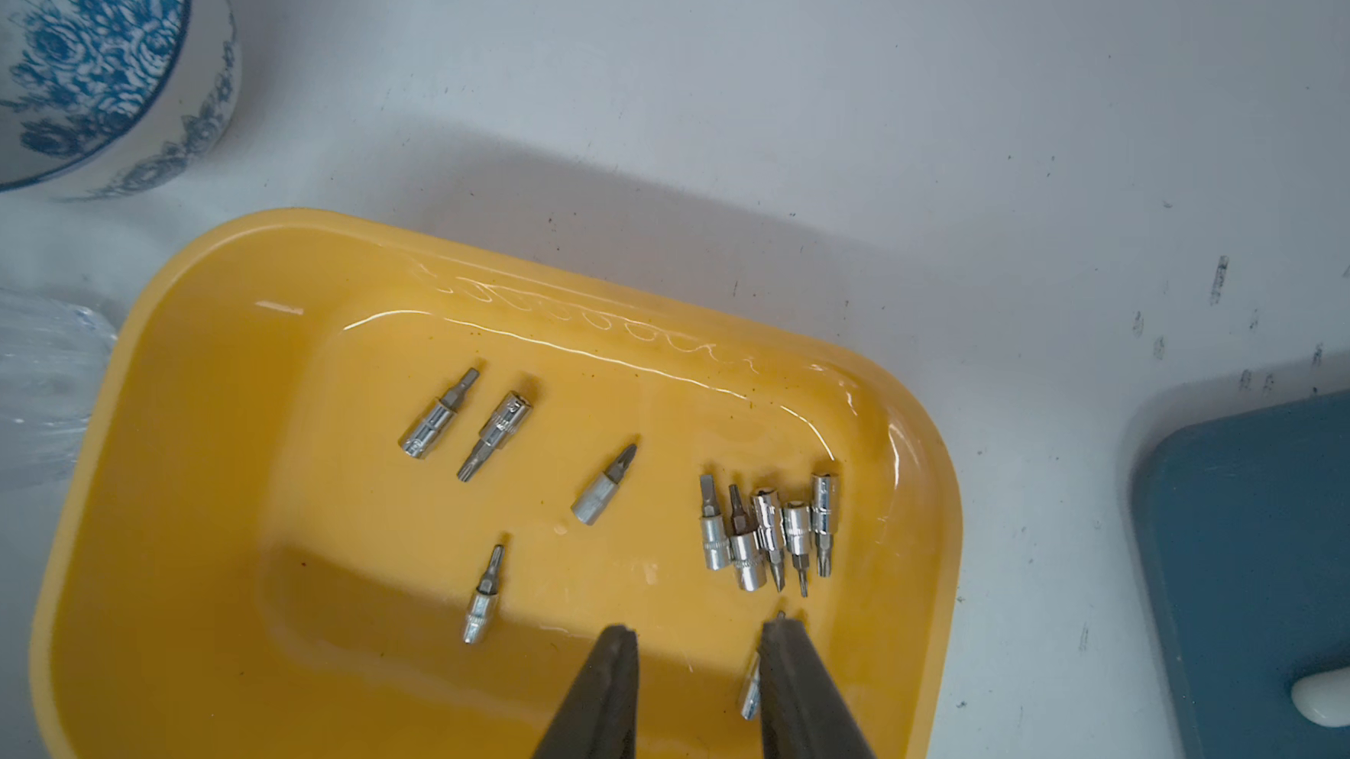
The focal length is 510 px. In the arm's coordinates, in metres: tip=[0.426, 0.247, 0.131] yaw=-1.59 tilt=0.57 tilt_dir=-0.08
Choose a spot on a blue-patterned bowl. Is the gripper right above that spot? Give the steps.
Blue-patterned bowl: at (67, 37)
Going straight down, the gripper lands at: (651, 508)
Gap right in the image ≈ -0.227 m
Gap up in the image ≈ 0.169 m
Image right, in the arm's axes = (cos(yaw), sin(yaw)) = (cos(-1.59), sin(-1.59)) = (-0.019, -1.000)
Image up, in the arm's axes = (-sin(yaw), cos(yaw)) = (1.000, -0.019)
Move = gap right * image right + gap up * image up = -0.227 * (-0.019, -1.000) + 0.169 * (1.000, -0.019) = (0.173, 0.224) m
Goal = tip + move = (0.426, 0.247) + (0.173, 0.224) = (0.599, 0.471) m
Length of the move = sqrt(0.173^2 + 0.224^2) = 0.283 m
Lined up (within 0.02 m)? 0.283 >= 0.02, so no
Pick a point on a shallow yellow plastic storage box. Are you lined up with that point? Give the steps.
Shallow yellow plastic storage box: at (266, 562)
Going straight down, the gripper lands at: (651, 508)
Gap right in the image ≈ -0.151 m
Gap up in the image ≈ -0.019 m
Image right, in the arm's axes = (cos(yaw), sin(yaw)) = (cos(-1.59), sin(-1.59)) = (-0.019, -1.000)
Image up, in the arm's axes = (-sin(yaw), cos(yaw)) = (1.000, -0.019)
Move = gap right * image right + gap up * image up = -0.151 * (-0.019, -1.000) + (-0.019) * (1.000, -0.019) = (-0.016, 0.151) m
Goal = tip + move = (0.426, 0.247) + (-0.016, 0.151) = (0.410, 0.398) m
Length of the move = sqrt((-0.016)^2 + 0.151^2) = 0.152 m
Lined up (within 0.02 m)? 0.152 >= 0.02, so no
